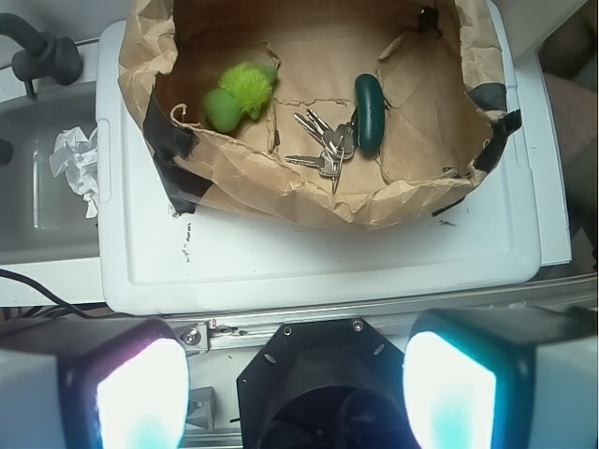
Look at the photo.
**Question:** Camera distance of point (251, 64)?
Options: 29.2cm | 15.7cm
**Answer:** 29.2cm

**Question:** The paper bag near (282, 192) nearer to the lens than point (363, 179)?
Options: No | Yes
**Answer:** Yes

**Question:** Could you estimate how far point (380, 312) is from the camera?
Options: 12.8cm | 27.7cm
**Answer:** 27.7cm

